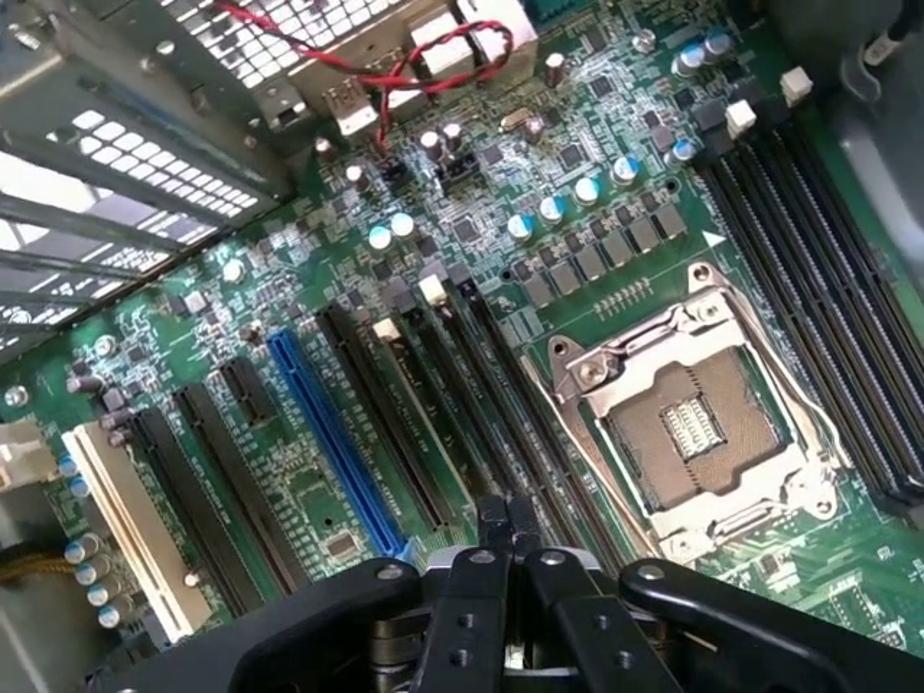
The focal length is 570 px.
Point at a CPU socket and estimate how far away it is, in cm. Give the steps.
Position in the image: (686, 425)
Opposite edges: (616, 477), (784, 367)
Apparent size = sqrt((784 - 616)^2 + (477 - 367)^2) = 201 px
Physical size: about 7.1 cm
Distance from the camera = focal length * physical size / apparent size = 570 * 7.1 / 201 = 20.1 cm
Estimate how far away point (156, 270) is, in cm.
21.0
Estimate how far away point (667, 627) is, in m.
0.097
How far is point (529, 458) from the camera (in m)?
0.203
